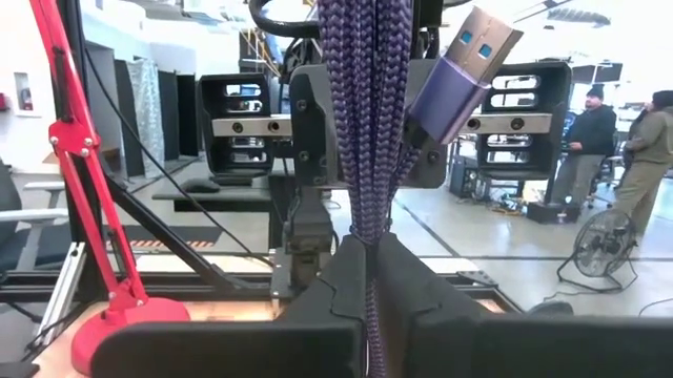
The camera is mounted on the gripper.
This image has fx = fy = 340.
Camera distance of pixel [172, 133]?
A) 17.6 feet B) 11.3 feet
A
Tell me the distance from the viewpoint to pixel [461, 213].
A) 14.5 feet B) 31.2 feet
A
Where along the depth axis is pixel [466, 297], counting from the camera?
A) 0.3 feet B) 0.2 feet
B
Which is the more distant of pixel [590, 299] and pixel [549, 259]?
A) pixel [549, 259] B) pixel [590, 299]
A
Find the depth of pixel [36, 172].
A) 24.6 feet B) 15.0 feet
B
